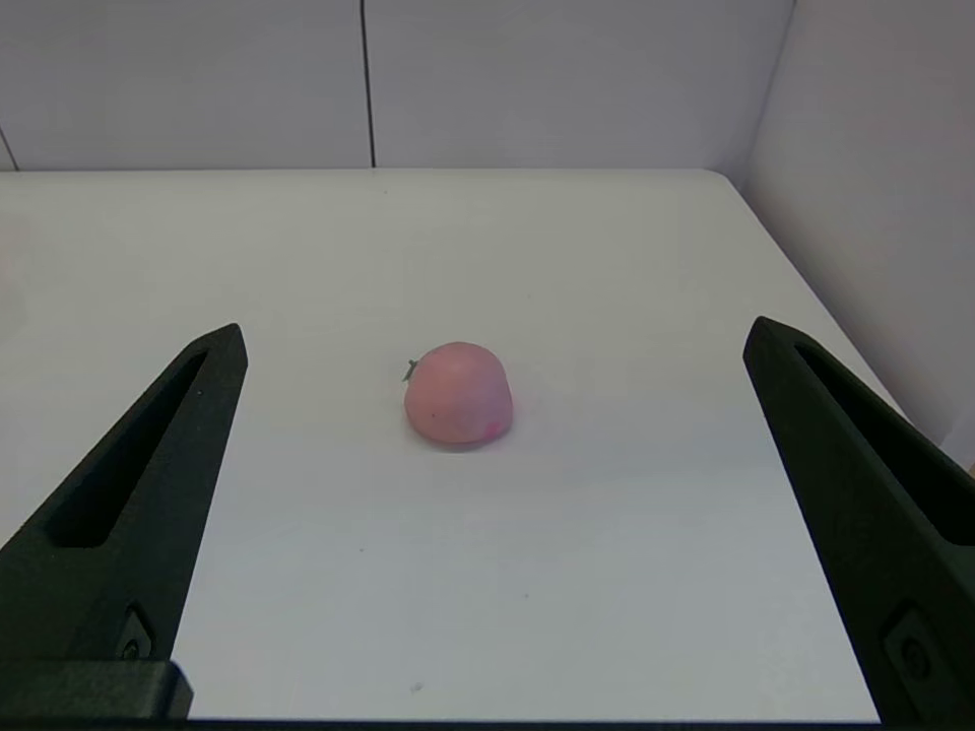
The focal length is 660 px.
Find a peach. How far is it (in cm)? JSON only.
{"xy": [458, 393], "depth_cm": 34.5}
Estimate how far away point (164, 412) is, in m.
0.10
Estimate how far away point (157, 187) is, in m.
0.67
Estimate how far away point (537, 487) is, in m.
0.35
